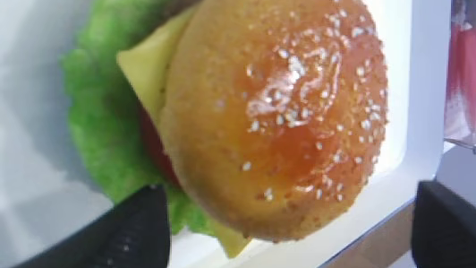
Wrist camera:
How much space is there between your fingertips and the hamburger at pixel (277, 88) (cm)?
Something like 3.9 cm.
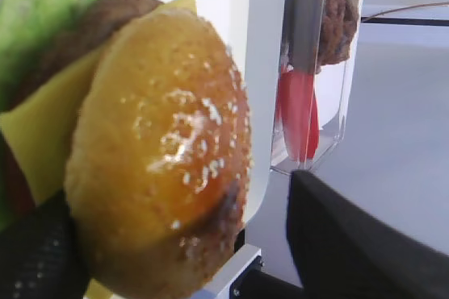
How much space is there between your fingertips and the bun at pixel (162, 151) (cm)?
Something like 4.0 cm.
